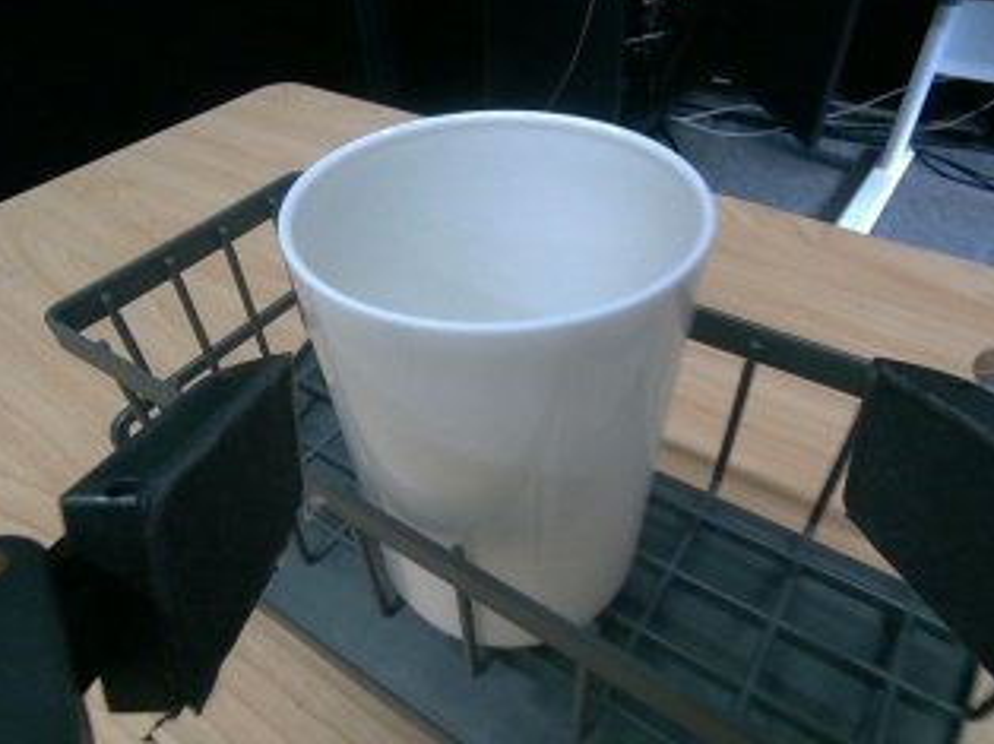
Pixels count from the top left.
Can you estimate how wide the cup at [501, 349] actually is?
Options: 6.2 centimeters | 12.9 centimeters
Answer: 6.2 centimeters
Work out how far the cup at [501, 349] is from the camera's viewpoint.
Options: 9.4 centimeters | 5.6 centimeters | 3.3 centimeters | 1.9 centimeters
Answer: 9.4 centimeters
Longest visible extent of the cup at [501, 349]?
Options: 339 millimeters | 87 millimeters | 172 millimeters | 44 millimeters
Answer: 87 millimeters
